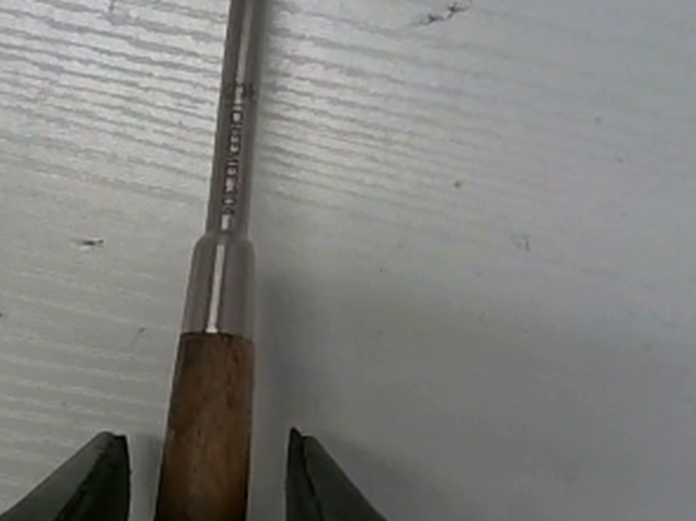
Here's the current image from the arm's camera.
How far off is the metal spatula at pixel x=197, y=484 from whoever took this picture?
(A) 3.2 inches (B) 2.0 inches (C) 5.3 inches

C

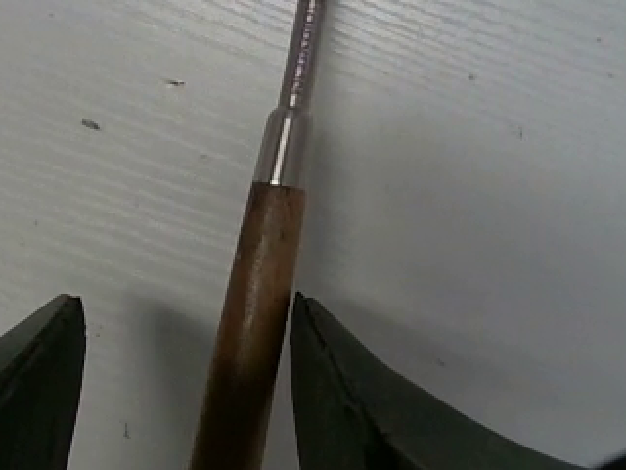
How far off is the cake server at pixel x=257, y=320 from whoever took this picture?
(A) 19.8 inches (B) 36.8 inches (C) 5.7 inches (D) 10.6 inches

C

